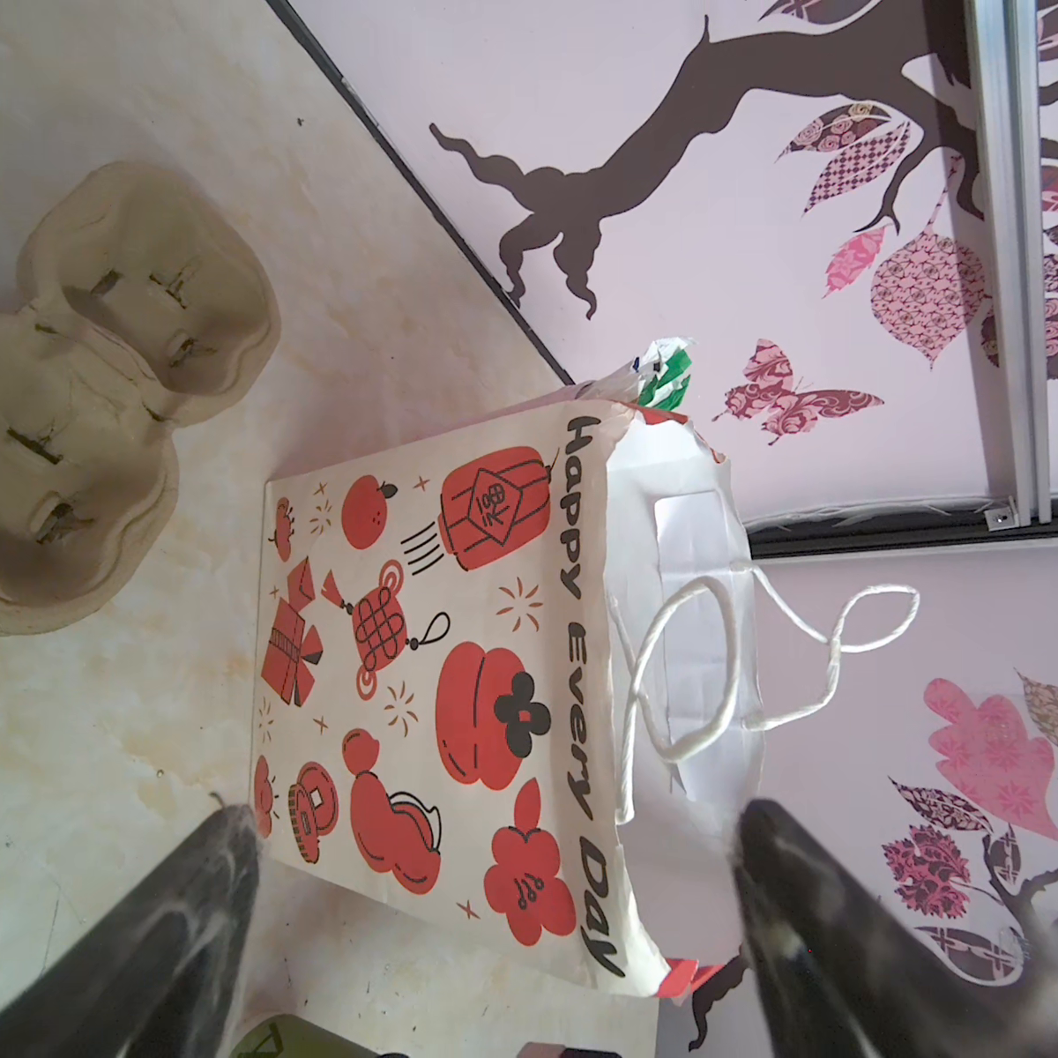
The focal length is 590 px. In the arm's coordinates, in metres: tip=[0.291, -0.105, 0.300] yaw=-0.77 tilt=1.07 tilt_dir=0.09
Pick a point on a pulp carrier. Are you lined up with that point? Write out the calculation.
Pulp carrier: pixel (30, 412)
Where the gripper would land if it went straight down: (7, 737)
Gap right in the image ≈ -0.023 m, after correcting for the viewing angle (in raw pixels, the point is right of the landing spot)
Gap up in the image ≈ 0.131 m
Image right, in the arm's axes = (cos(yaw), sin(yaw)) = (cos(-0.77), sin(-0.77)) = (0.718, -0.696)
Image up, in the arm's axes = (-sin(yaw), cos(yaw)) = (0.696, 0.718)
Move = gap right * image right + gap up * image up = -0.023 * (0.718, -0.696) + 0.131 * (0.696, 0.718) = (0.075, 0.110) m
Target = tip + move = (0.291, -0.105) + (0.075, 0.110) = (0.366, 0.005) m
Distance to move = sqrt(0.075^2 + 0.110^2) = 0.133 m
Lined up (within 0.02 m)? 0.133 >= 0.02, so no
